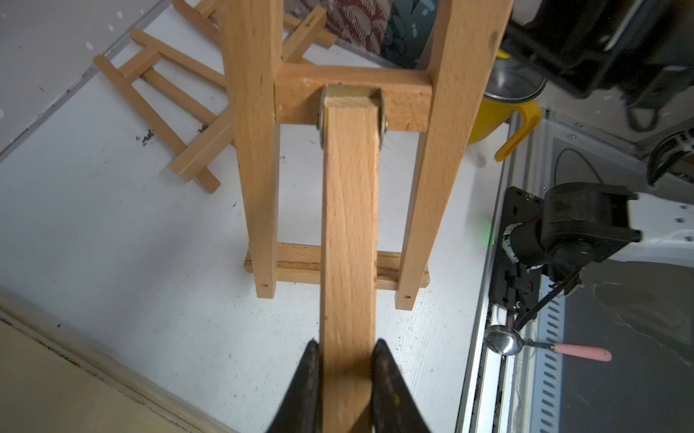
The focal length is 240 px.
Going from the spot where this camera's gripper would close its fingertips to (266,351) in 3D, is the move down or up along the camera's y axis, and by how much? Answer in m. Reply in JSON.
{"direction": "down", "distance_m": 0.116}

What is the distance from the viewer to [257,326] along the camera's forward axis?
317 millimetres

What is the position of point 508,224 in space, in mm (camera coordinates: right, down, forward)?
(273, 20, 407)

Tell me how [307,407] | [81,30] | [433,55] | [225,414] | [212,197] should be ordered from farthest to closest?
[81,30], [212,197], [225,414], [433,55], [307,407]

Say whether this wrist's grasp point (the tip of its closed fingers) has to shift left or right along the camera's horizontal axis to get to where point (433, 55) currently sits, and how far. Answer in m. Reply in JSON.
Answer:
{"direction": "right", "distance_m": 0.035}

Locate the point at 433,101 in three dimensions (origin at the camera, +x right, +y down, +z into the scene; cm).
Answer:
(3.7, -4.3, 10.2)

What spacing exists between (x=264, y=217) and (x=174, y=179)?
1.000 ft

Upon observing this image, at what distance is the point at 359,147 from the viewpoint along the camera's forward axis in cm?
8.6

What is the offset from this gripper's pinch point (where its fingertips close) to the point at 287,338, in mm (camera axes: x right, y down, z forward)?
(-75, 104, 222)

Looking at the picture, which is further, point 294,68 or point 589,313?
point 589,313

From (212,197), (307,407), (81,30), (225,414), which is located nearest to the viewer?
(307,407)

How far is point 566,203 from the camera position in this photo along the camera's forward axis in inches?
11.48

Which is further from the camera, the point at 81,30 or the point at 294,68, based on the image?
the point at 81,30

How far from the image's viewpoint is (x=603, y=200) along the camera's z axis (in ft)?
0.910

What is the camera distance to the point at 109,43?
1.450ft

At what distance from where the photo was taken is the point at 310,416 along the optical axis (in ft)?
0.208

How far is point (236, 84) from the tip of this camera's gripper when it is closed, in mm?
108

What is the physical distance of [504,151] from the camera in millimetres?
396

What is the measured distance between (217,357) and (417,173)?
1.051ft

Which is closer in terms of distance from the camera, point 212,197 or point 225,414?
point 225,414

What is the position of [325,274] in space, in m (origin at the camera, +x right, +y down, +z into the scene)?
(-0.007, 0.020, 0.085)

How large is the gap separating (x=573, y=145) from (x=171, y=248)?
2.417 feet

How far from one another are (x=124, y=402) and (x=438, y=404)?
0.362 meters

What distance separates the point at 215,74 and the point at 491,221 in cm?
51.3

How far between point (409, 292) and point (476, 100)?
0.449 ft

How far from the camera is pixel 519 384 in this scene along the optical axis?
1.094 ft

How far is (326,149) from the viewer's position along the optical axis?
0.287 ft
